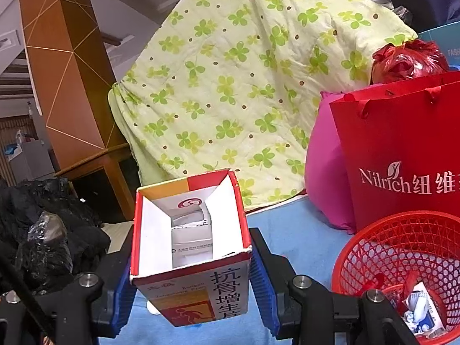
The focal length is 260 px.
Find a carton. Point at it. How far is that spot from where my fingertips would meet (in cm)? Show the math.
Where the fingertips would meet: pixel (194, 234), depth: about 12.9 cm
Carton: pixel (191, 239), depth: about 10.0 cm
Ahead = object depth - fingertip depth = 10.0 - 12.9 = -2.9 cm
Right of the fingertips: about -0.2 cm
Down from the fingertips: about -0.6 cm
Distance = sqrt(ahead^2 + right^2 + down^2) = sqrt((-2.9)^2 + (-0.2)^2 + (-0.6)^2) = 3.0 cm
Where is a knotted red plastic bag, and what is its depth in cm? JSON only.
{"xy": [391, 59], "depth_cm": 41.5}
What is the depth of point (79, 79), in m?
1.220
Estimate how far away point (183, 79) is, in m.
1.276
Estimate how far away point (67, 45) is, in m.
1.196
